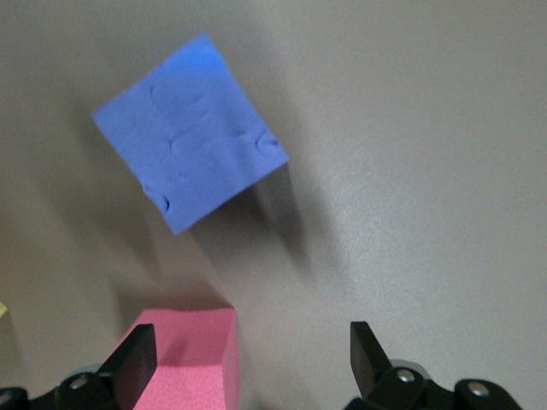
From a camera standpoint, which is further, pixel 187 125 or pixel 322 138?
pixel 322 138

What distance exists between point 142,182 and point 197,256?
76 mm

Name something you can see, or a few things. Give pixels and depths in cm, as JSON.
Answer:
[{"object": "pinkish-red block", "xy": [192, 358], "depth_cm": 16.1}, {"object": "purple cube", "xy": [189, 143], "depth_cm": 13.9}]

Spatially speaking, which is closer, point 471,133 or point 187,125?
point 187,125

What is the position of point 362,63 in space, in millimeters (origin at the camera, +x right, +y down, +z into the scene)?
(49, -81, 186)

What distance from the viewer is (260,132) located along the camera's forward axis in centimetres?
13.9

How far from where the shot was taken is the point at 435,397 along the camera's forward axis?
10.0 cm

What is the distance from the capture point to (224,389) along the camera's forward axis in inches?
6.23

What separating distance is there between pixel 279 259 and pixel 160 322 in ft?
0.265

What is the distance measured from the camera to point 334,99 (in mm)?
189

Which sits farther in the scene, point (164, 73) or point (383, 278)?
point (383, 278)

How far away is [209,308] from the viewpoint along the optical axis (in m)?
0.211

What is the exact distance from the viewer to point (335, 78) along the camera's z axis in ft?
0.613

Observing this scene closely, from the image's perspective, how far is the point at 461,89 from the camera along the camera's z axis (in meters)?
0.187

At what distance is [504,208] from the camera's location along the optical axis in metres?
0.199

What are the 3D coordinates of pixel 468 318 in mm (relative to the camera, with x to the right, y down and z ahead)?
(125, 72, 211)

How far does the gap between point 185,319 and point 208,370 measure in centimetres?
5.3

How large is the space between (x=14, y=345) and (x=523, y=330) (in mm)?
333
